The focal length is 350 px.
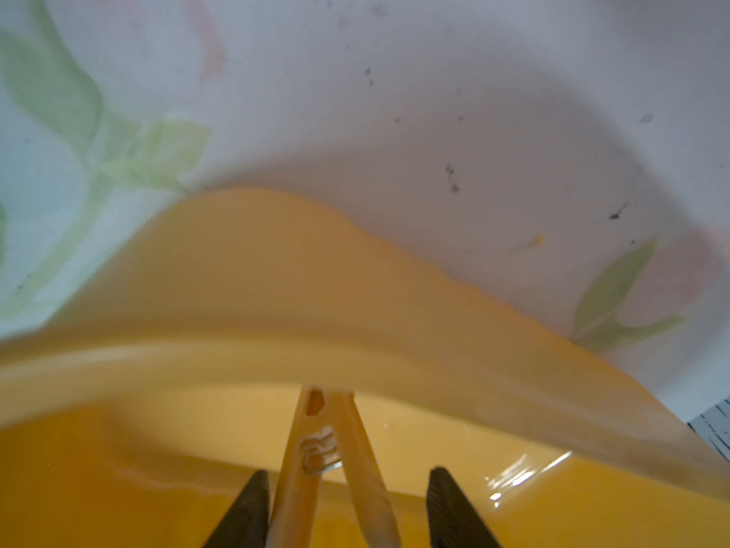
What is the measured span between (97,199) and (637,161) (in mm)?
151

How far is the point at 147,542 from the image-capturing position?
0.428 ft

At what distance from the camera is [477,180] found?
101 millimetres

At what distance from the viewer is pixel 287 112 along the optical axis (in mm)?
83

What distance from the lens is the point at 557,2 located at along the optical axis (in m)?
0.082

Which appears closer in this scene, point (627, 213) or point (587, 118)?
point (587, 118)

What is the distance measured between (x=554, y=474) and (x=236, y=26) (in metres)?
0.236

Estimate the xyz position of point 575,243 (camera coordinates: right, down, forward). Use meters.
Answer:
(0.071, -0.009, 0.121)

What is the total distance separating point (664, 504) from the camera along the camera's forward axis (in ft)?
0.509

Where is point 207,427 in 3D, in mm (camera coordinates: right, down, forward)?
(-63, 57, 133)

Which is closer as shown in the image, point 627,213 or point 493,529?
point 627,213

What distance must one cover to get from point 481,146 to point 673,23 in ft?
0.163

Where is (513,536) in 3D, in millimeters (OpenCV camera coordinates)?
(85, 141, 199)

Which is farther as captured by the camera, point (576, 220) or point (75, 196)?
point (576, 220)

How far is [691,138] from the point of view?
0.107 meters

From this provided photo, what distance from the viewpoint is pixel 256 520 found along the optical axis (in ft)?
0.237

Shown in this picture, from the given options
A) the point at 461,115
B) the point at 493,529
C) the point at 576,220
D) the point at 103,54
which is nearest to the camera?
the point at 103,54

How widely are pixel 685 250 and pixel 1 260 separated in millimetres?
217

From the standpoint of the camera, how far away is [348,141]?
8.9 centimetres

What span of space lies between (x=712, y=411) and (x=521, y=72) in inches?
11.25

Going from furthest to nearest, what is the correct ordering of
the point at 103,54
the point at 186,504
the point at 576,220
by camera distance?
the point at 186,504, the point at 576,220, the point at 103,54

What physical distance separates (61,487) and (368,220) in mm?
133

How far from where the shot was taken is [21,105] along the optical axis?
0.071 metres
